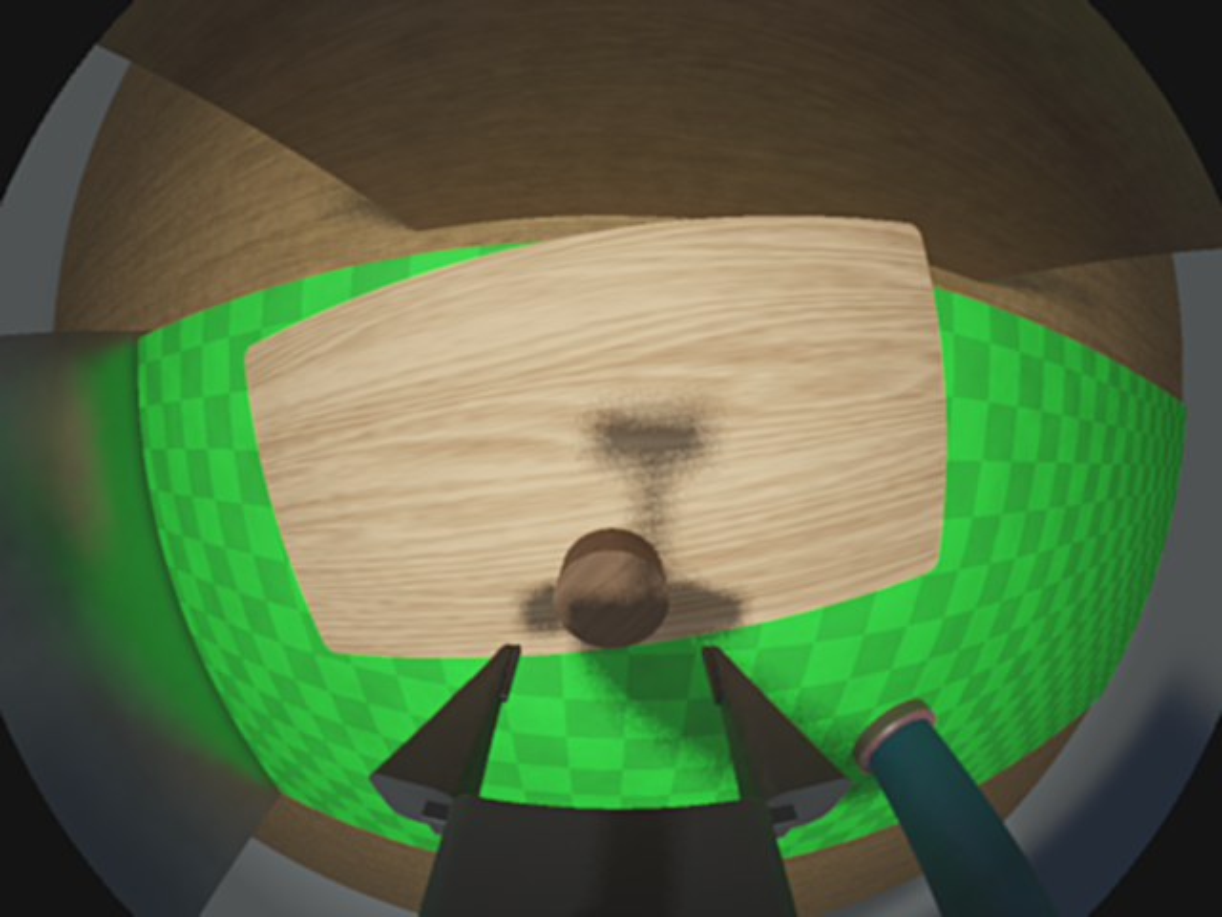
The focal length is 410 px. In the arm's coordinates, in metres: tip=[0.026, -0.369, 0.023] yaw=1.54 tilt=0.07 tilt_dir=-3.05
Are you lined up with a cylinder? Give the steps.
Cylinder: pixel (611, 589)
Going straight down, the gripper lands at: (612, 588)
Gap right in the picture ~ 0.000 m
Gap up in the picture ~ 0.000 m
Picture right, in the arm's axes = (cos(yaw), sin(yaw)) = (cos(1.54), sin(1.54)) = (0.031, 1.000)
Picture up, in the arm's axes = (-sin(yaw), cos(yaw)) = (-1.000, 0.031)
Move = gap right * picture right + gap up * picture up = 0.000 * (0.031, 1.000) + 0.000 * (-1.000, 0.031) = (0.000, 0.000) m
Goal = tip + move = (0.026, -0.369) + (0.000, 0.000) = (0.026, -0.369) m
Distance to move = sqrt(0.000**2 + 0.000**2) = 0.000 m
Lined up (within 0.02 m)? 0.000 < 0.02, so yes
